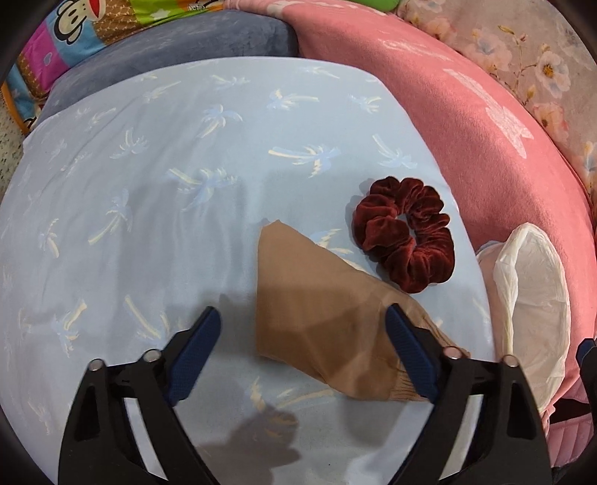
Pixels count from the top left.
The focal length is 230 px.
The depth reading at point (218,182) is 15.2 centimetres.
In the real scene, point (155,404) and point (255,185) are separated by 14.2 centimetres, point to point.
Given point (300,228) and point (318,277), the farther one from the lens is point (300,228).
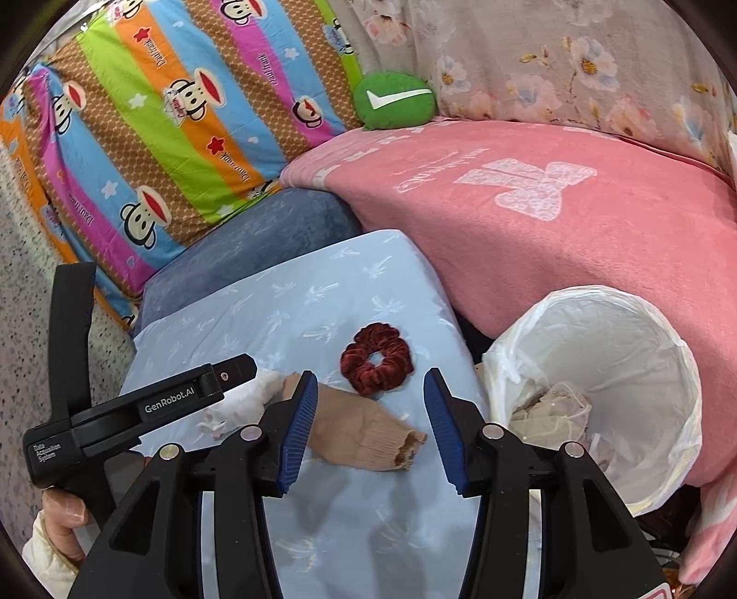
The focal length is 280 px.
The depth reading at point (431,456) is 21.4 centimetres.
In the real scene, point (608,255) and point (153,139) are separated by 116.6 centimetres, point to point.
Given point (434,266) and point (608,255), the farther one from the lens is point (434,266).
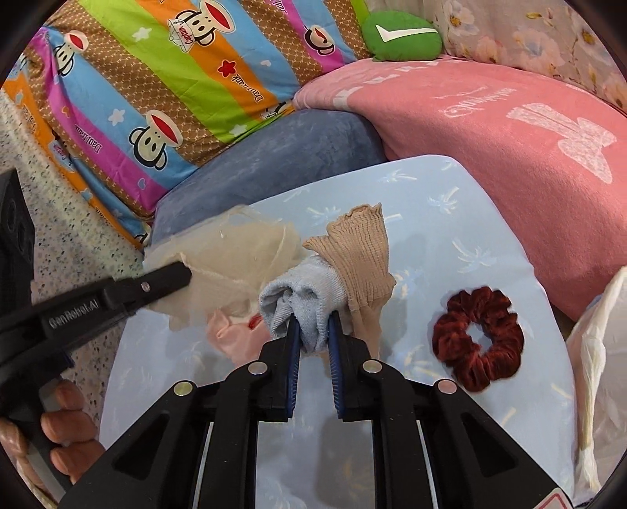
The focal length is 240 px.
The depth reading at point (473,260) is 20.3 centimetres.
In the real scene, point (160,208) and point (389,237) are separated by 81.6 centimetres, point to point.
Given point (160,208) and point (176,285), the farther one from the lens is point (160,208).
